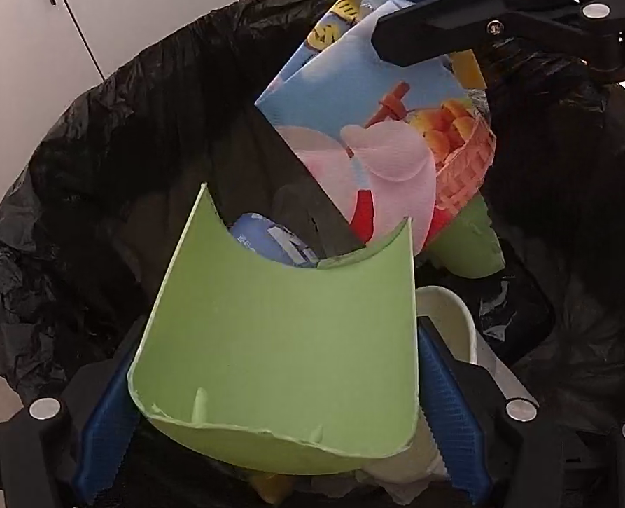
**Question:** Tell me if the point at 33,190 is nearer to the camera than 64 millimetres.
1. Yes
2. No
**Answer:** 2

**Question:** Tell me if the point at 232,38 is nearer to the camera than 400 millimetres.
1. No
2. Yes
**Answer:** 2

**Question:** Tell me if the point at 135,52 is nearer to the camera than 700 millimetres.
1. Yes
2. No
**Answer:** 2

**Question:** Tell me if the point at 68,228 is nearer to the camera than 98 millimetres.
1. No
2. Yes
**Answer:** 1

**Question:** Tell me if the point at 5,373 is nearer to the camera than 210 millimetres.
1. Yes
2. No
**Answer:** 1

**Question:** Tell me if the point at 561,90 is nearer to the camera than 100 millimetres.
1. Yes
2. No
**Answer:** 2

